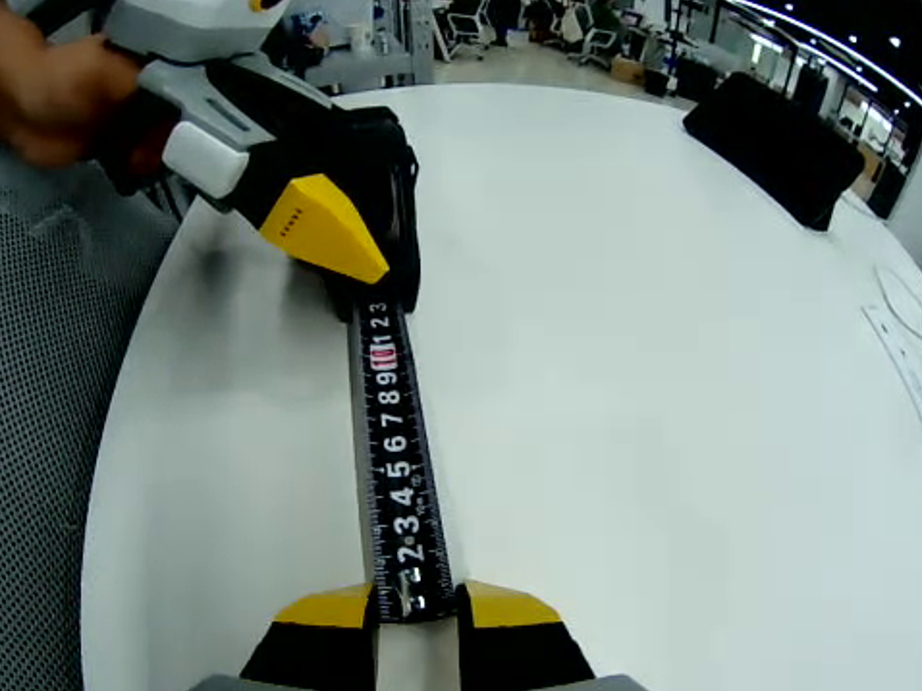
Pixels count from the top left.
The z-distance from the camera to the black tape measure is 0.116m.
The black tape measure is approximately 0.023m in width.
